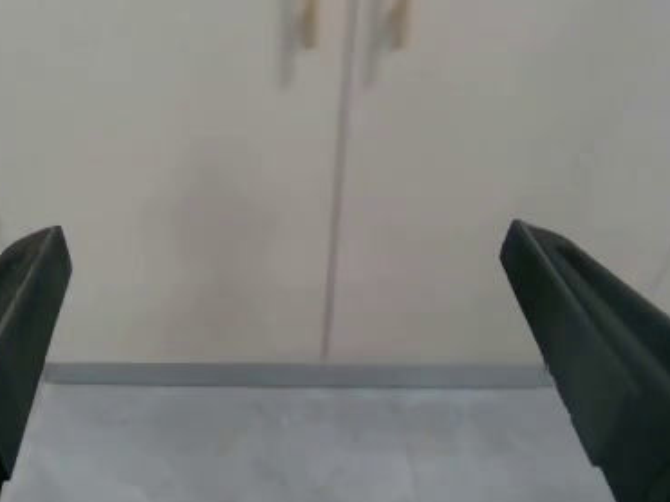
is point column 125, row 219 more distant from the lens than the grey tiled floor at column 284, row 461 no
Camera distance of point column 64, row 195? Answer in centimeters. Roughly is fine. 60 centimeters
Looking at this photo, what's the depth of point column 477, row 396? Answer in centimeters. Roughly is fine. 94 centimeters
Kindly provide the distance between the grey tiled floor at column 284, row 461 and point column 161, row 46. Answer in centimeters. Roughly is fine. 57 centimeters
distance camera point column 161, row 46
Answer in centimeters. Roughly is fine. 53 centimeters
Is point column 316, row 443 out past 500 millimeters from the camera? yes
